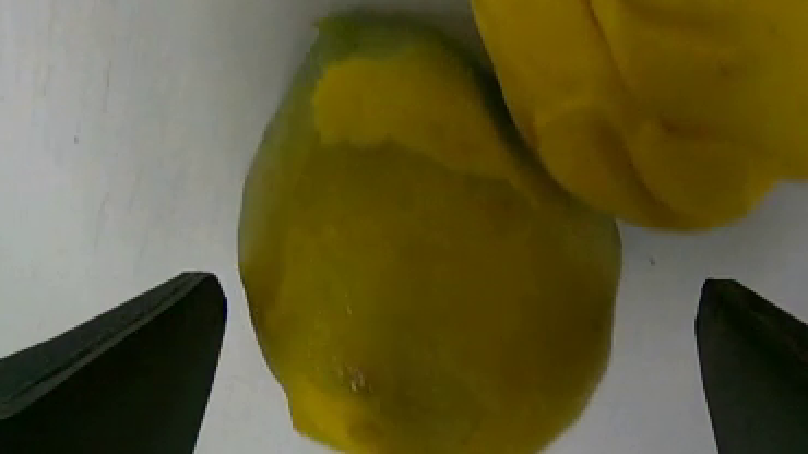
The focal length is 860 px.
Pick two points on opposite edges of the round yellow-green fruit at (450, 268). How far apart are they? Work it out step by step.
Physical size ~ 6.4 cm
Edges: (249, 168), (608, 348)
Size in pixels = sqrt((608 - 249)**2 + (348 - 168)**2) = 402 px
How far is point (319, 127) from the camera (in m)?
0.109
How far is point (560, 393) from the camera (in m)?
0.134
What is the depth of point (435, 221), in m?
0.116
